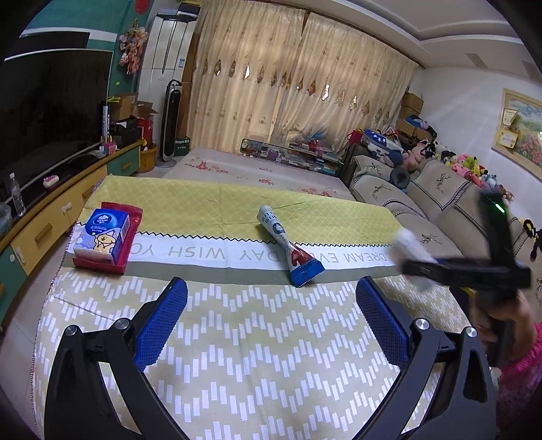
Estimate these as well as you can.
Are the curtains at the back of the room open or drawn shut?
Drawn shut

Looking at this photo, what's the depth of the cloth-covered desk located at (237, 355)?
about 5.9 inches

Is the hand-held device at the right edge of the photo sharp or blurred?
It looks blurred, while most of the room is fairly sharp.

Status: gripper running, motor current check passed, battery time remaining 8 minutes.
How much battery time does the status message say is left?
8 minutes

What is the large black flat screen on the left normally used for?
It is normally used for watching shows and videos.

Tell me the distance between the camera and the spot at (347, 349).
about 6.9 inches

